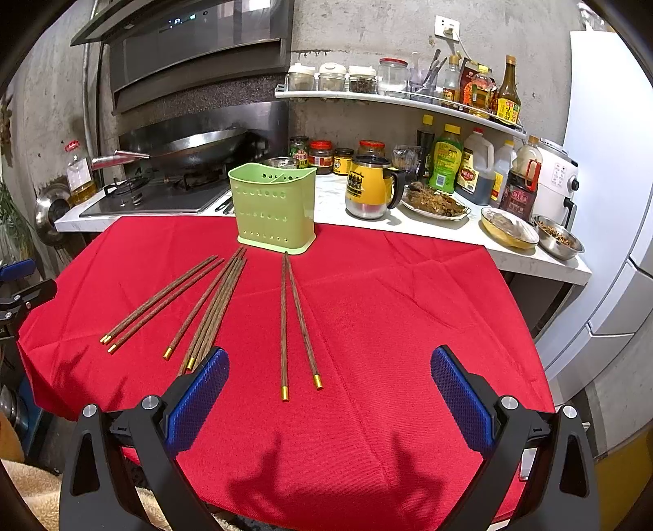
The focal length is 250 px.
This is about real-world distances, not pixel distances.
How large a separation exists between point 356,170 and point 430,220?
0.226 meters

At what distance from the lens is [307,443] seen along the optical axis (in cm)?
20.1

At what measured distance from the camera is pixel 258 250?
0.438 meters

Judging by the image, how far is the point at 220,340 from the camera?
0.286 m

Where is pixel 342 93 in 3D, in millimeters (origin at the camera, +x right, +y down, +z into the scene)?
(37, -524, 570)

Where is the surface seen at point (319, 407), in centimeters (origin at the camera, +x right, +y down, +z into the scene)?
(-1.0, 12.9, 23.3)

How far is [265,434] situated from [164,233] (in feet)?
1.580

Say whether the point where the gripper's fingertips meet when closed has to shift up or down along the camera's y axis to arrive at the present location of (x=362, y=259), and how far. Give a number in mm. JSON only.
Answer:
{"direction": "up", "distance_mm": 69}

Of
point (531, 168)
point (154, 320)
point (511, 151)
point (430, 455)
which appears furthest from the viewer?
point (511, 151)

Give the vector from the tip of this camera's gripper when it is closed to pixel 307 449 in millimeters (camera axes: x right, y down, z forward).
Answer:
(-22, 123, 68)

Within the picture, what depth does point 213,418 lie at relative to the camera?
8.25 inches

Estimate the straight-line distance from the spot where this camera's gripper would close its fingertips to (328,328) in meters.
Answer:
0.184

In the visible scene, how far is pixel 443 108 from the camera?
54.5 cm

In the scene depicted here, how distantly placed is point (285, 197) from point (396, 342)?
0.857 ft

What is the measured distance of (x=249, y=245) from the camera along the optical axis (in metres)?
0.447

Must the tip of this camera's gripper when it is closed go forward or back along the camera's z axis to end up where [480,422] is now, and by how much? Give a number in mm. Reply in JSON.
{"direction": "back", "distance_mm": 69}

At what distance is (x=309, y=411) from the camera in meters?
0.227

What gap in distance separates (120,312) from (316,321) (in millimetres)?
319

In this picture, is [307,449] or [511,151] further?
[511,151]

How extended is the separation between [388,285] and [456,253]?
191 millimetres

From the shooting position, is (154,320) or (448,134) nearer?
(154,320)

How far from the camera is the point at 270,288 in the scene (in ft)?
1.191

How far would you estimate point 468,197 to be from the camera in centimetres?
72.7

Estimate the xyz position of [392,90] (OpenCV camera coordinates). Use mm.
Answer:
(181, -547, 560)

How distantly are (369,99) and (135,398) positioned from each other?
81.8cm

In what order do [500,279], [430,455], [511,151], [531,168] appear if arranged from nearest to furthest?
1. [430,455]
2. [500,279]
3. [531,168]
4. [511,151]

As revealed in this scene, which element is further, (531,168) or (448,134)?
(448,134)
